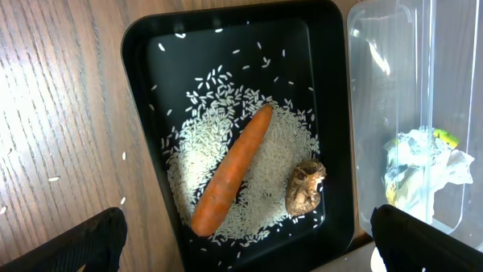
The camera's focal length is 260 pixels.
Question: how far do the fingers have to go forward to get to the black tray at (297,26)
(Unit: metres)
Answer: In the gripper's forward direction, the gap from the tips to the black tray at (297,26) measures 0.205 m.

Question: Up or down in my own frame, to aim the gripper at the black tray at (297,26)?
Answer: For pointing at the black tray at (297,26), the required vertical shift in gripper coordinates is up.

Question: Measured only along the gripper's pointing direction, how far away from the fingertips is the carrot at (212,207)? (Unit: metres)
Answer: The fingertips would come level with the carrot at (212,207) after a forward move of 0.105 m.

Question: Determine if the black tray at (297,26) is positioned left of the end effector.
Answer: no

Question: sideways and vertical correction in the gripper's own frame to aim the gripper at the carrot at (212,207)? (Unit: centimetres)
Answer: In the gripper's frame, pointing the fingers straight at the carrot at (212,207) calls for a shift of 3.2 cm to the left and 9.2 cm down.

